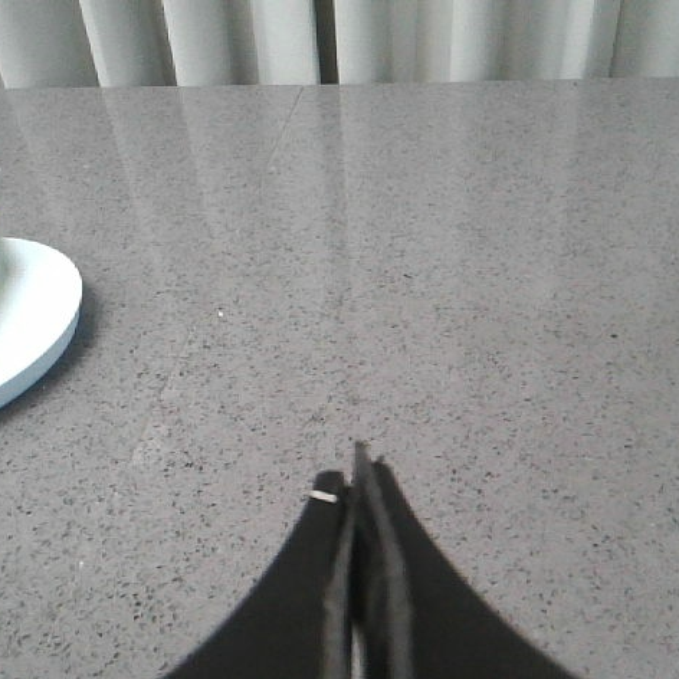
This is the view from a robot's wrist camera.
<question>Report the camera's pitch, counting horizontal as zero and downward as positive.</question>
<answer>38 degrees</answer>
